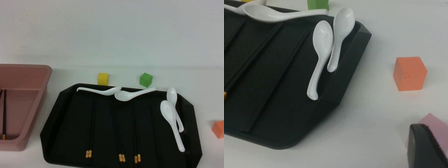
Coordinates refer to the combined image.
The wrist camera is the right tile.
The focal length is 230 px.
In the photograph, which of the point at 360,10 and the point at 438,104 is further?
the point at 360,10

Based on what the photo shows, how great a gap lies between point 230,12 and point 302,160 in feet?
1.411

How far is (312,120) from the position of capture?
0.287 meters

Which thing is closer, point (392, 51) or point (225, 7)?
point (392, 51)

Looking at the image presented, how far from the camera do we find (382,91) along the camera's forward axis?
342mm

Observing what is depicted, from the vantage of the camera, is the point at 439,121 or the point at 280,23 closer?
the point at 439,121

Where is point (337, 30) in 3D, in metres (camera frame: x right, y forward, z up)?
(0.003, 0.428, 0.099)

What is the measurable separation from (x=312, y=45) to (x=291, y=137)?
21.4cm

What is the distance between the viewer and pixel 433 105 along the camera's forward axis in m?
0.313

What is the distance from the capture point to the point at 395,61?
39.6 centimetres

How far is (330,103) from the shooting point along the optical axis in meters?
0.299

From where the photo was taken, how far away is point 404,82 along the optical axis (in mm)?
327

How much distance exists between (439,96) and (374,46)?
161mm

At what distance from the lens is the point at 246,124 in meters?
0.309

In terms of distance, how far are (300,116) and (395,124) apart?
12.7 cm

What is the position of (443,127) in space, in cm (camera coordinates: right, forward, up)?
(13.2, 27.3, -5.3)

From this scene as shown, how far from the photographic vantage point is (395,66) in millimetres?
354
